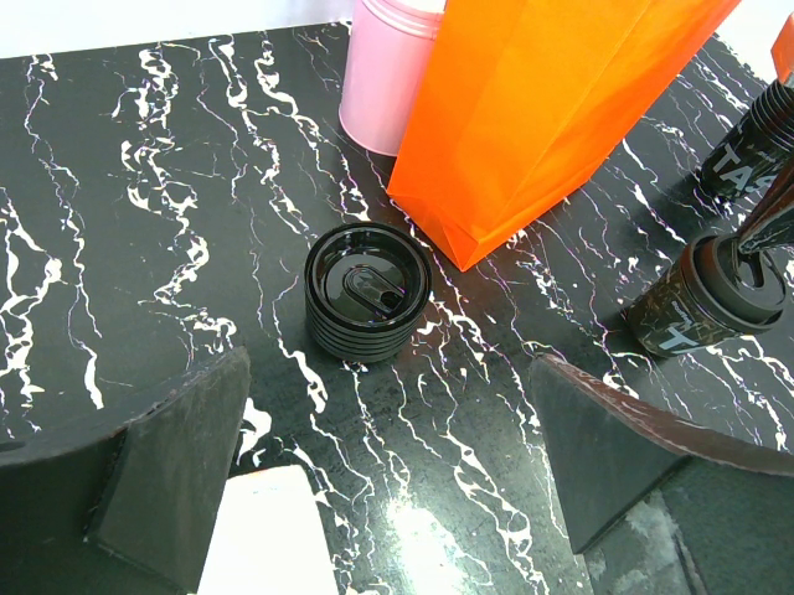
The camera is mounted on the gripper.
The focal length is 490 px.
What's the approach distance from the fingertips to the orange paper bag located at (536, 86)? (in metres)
0.204 m

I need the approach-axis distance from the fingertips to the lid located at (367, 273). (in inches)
6.5 in

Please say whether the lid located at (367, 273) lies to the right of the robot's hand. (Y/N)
N

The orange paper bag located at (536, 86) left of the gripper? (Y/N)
N

